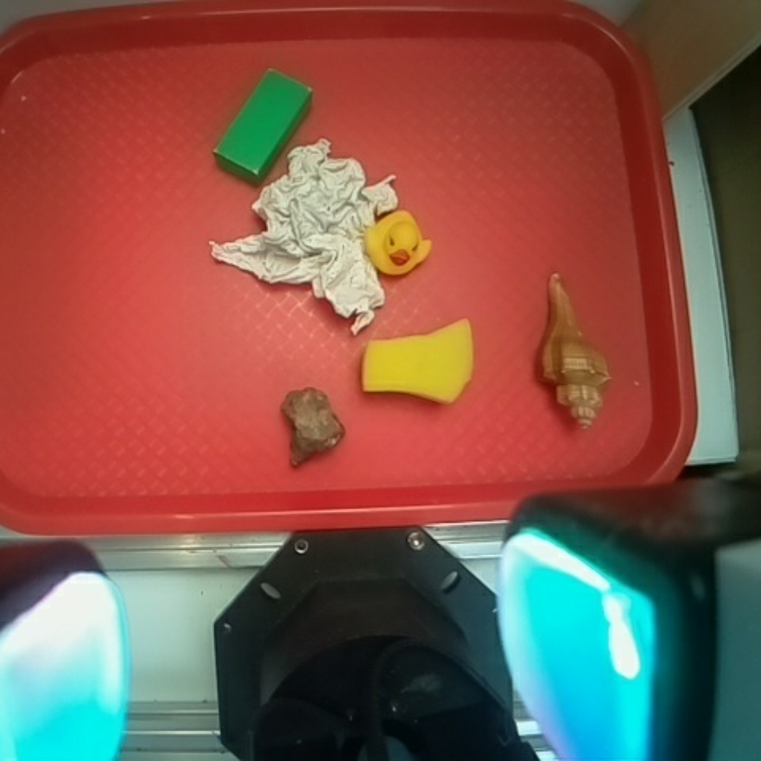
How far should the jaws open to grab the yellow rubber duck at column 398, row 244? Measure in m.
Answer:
0.033
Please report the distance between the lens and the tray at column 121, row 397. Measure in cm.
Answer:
30.0
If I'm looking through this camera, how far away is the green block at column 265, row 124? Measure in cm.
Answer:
30.5
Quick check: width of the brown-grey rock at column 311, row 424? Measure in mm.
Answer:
26
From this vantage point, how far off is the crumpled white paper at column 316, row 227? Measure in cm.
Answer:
29.8
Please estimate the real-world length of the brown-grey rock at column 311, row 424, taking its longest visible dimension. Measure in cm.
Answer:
3.7
